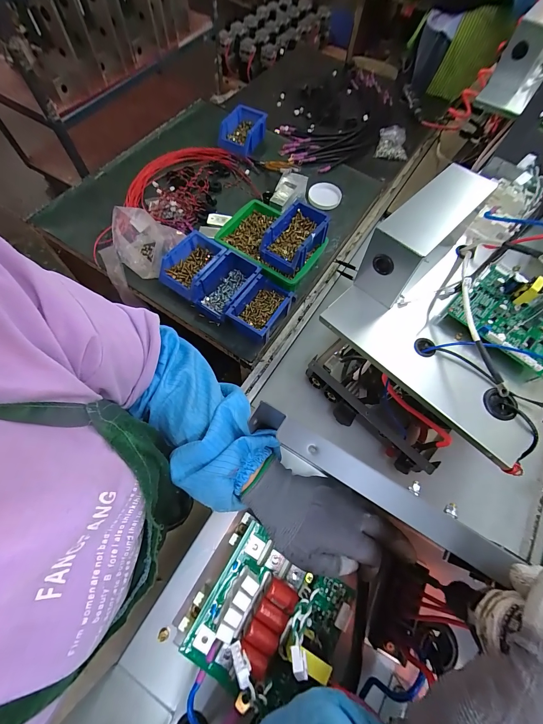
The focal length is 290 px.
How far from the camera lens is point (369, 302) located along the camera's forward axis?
17.70 inches

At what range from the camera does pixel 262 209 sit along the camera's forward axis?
2.608 ft

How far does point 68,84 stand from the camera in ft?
4.43

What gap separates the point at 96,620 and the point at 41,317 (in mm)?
202

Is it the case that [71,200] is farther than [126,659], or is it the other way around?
[71,200]

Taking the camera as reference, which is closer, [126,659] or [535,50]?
[126,659]

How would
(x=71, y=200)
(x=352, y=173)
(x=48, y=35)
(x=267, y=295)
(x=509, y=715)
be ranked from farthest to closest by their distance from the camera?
(x=48, y=35)
(x=352, y=173)
(x=71, y=200)
(x=267, y=295)
(x=509, y=715)

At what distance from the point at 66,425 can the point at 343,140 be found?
4.047 ft

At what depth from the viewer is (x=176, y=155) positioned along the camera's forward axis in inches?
37.24

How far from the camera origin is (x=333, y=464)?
0.21 metres

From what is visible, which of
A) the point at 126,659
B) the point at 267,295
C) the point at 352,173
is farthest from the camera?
the point at 352,173

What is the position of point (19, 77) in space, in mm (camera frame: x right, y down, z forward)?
(-1231, -1388, 1411)

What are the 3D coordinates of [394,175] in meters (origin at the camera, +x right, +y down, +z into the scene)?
(0.419, -0.637, 0.987)

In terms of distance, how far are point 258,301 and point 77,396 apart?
56.3 cm

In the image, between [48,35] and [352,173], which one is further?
[48,35]

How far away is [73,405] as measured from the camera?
19.5 centimetres

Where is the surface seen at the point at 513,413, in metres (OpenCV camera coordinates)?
(0.311, 0.066, 0.372)

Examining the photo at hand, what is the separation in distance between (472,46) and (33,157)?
2.21 meters

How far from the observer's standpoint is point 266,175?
945 millimetres

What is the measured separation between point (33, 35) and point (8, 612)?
2.06 metres

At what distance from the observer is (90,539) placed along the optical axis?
19.2 centimetres

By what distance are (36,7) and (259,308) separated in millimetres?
1630

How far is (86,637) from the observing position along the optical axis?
0.19m
